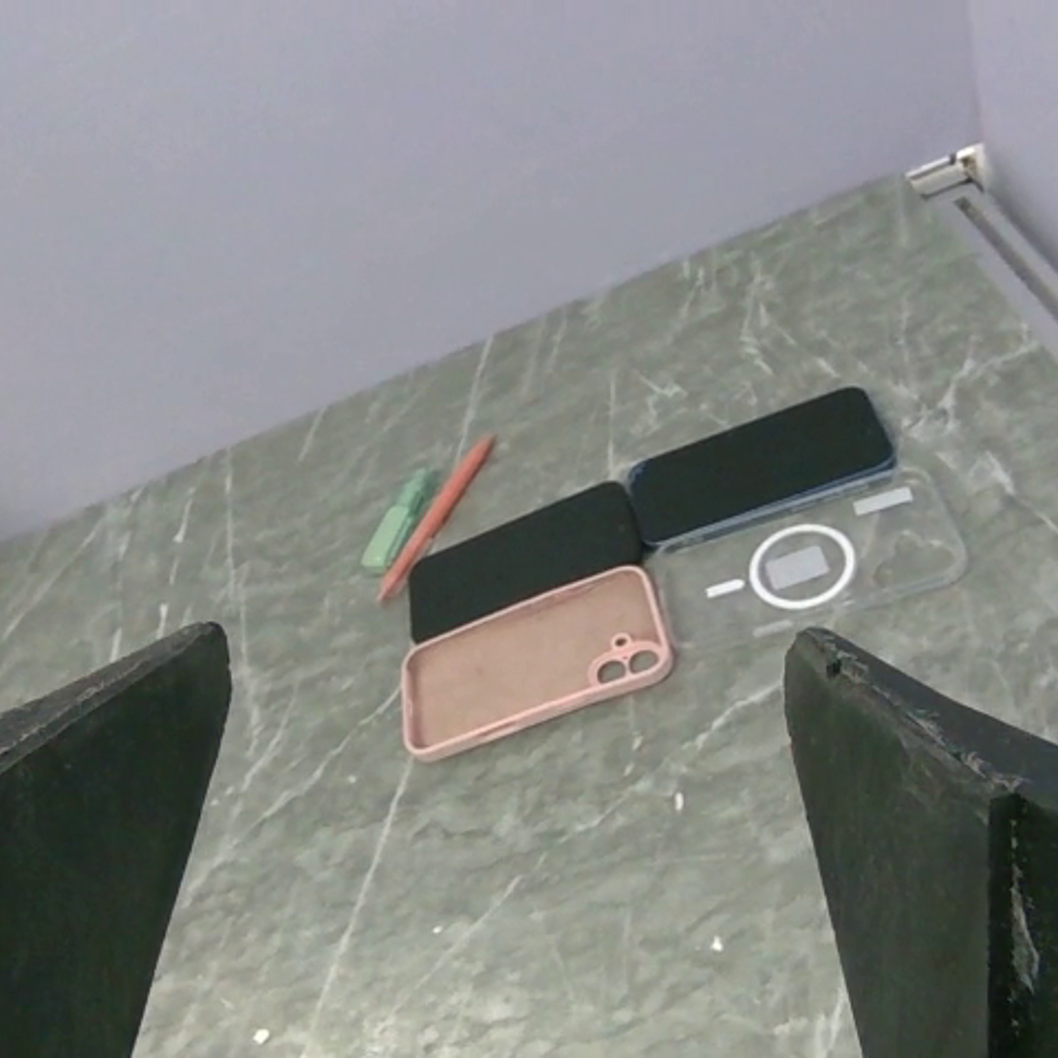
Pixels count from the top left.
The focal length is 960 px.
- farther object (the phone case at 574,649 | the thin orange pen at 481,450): thin orange pen
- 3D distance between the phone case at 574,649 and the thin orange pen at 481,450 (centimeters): 18.9
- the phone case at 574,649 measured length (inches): 6.1
